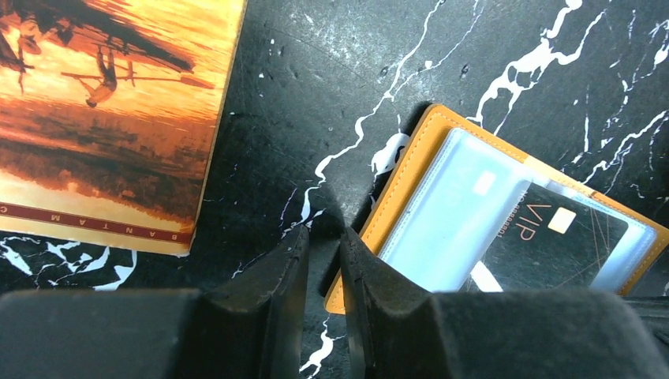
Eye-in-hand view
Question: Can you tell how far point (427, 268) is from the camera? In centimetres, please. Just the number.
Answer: 16.3

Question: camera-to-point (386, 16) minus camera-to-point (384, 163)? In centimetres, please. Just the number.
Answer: -2.1

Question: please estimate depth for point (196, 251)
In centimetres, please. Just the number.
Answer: 14.4

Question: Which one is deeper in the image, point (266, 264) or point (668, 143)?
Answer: point (668, 143)

